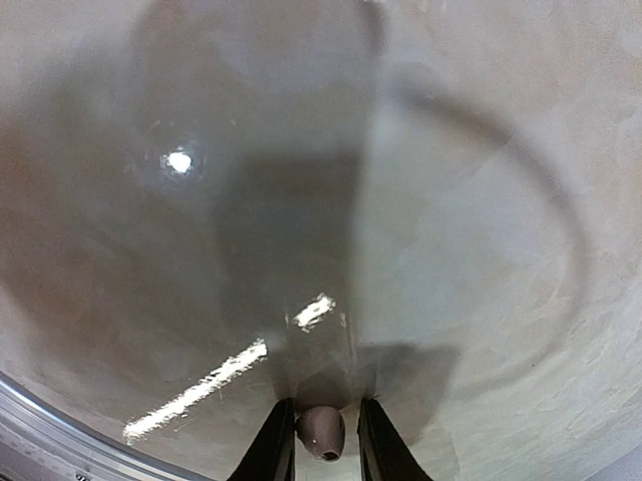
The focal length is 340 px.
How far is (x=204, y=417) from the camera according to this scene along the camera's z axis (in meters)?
0.097

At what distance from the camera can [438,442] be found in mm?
118

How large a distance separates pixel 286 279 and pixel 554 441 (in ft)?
0.663

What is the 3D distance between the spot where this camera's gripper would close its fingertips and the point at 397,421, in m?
0.028

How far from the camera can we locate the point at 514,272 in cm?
7.0

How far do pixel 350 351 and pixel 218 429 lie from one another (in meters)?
0.061

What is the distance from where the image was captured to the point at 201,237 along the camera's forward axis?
6.1 centimetres

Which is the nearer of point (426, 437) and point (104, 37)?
point (104, 37)

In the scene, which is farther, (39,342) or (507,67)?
(39,342)

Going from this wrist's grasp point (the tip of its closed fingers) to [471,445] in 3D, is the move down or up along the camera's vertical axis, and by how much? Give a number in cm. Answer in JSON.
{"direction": "down", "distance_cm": 4.1}

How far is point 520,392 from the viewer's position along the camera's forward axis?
102mm

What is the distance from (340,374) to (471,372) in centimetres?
4.0

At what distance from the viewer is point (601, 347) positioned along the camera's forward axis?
3.72 inches

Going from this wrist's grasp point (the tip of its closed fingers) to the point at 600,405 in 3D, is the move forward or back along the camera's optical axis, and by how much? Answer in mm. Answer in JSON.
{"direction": "forward", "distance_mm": 37}

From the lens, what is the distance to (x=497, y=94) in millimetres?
49

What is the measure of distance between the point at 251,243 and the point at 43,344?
3.18 inches

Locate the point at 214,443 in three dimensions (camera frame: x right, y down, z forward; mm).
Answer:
(-41, 77, 108)

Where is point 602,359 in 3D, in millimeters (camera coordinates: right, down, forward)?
(113, 49, 100)

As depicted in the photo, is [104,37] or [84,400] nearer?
[104,37]

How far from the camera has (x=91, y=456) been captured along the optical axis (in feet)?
0.421

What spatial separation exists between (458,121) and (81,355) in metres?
0.111

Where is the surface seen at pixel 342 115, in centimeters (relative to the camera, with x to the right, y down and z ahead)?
(0.3, -1.9, 5.0)

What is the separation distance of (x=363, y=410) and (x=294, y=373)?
23mm

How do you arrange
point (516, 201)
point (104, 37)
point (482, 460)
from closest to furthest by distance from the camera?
point (104, 37), point (516, 201), point (482, 460)

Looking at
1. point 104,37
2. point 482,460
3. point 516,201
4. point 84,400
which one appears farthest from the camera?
point 482,460

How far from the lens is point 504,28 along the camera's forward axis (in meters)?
0.043

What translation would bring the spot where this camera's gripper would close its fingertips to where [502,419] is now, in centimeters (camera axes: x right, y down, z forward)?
(7.2, 2.1, 2.0)
